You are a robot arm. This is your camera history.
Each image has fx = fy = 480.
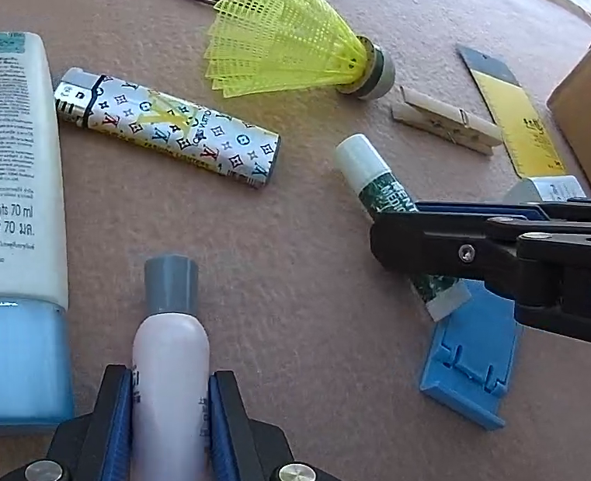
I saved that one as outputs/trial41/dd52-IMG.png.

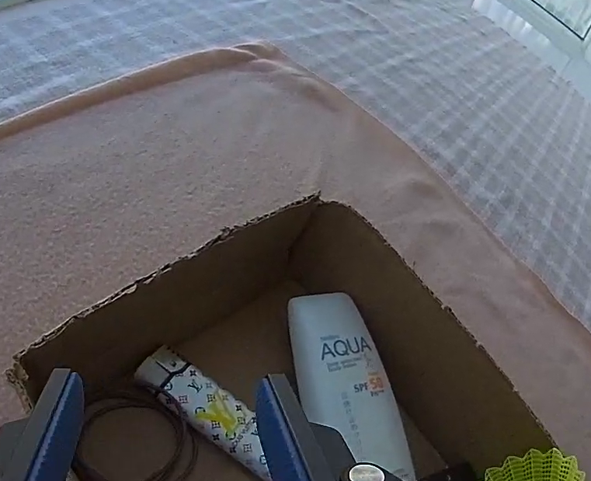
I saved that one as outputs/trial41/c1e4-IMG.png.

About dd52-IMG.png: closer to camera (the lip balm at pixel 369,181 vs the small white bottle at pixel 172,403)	the small white bottle
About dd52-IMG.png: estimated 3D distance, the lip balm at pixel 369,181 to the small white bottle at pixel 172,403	0.101 meters
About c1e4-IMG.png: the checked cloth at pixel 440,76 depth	0.552 meters
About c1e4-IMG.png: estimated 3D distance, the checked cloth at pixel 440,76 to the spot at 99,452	0.544 meters
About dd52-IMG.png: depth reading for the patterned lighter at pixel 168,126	0.154 meters
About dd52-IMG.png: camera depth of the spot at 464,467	0.146 meters
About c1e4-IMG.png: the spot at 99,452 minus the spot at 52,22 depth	-0.195 meters
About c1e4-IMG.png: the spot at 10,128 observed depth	0.271 meters
